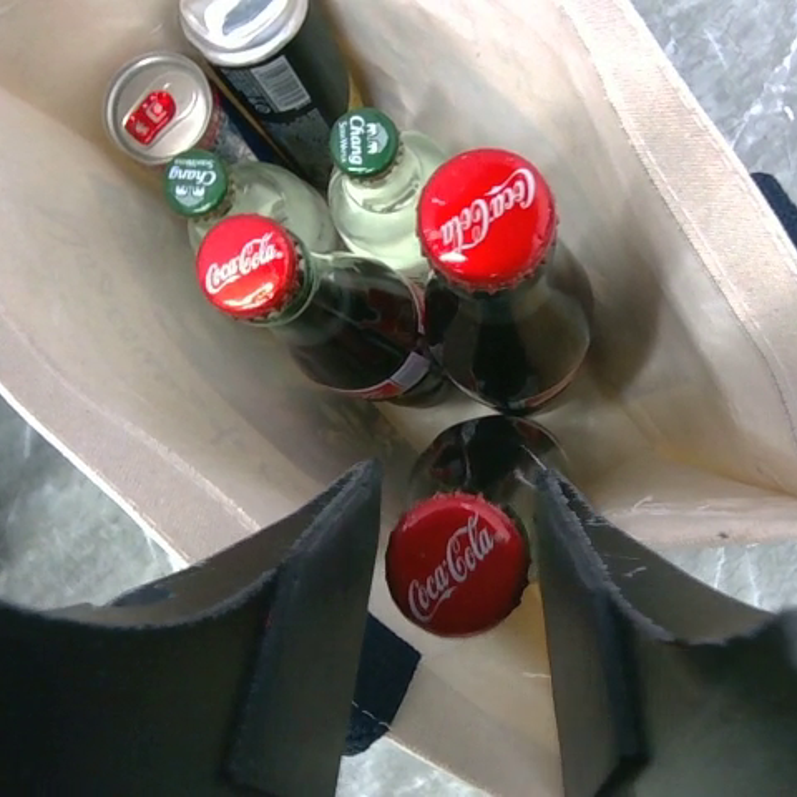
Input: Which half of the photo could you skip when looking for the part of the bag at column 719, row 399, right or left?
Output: Left
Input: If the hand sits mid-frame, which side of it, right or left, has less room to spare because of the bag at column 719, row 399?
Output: Right
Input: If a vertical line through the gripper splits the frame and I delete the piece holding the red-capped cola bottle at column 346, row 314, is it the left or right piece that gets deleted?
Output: Left
